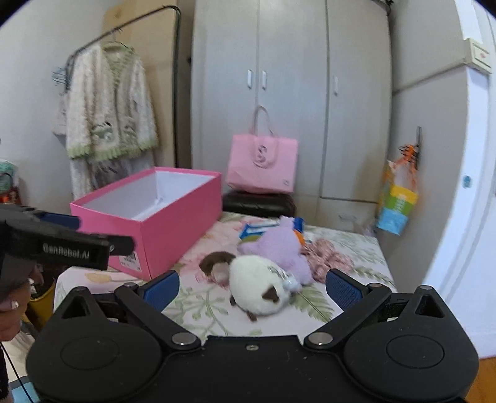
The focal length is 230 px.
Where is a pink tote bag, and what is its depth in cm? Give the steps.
Position in the image: (262, 164)
Edges: (231, 145), (297, 155)
Span in pixels = sqrt((297 - 231)^2 + (155 - 145)^2) = 67 px
Real span: about 31.8 cm
Depth = focal length * real span / span in pixels = 230 * 31.8 / 67 = 109.2 cm
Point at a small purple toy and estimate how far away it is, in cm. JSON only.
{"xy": [279, 245], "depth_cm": 33.6}
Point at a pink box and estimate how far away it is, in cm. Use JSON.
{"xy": [166, 207], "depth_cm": 33.9}
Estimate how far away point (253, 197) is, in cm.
108.1
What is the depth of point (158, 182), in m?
0.593
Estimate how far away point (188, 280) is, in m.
0.352
